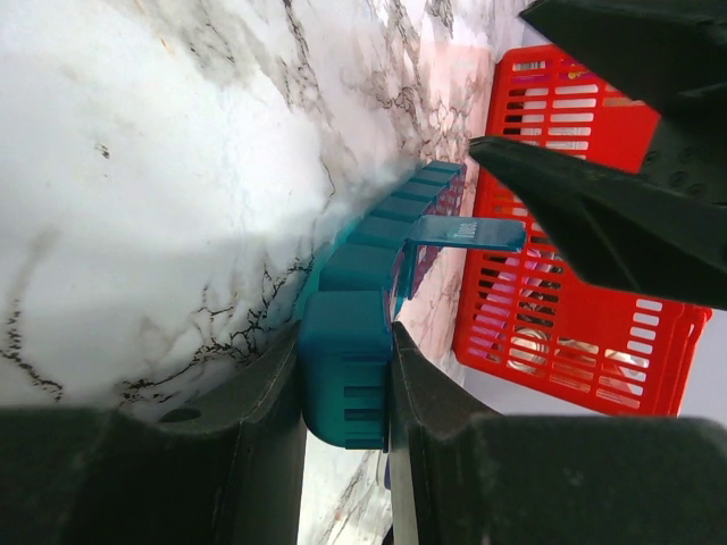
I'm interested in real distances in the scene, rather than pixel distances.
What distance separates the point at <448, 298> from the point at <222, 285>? 37.7 centimetres
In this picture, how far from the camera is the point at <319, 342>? 10.6 centimetres
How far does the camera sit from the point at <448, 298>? 46.4 centimetres
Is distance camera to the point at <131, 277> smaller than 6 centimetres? Nope
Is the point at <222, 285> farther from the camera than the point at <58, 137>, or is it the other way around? The point at <222, 285>
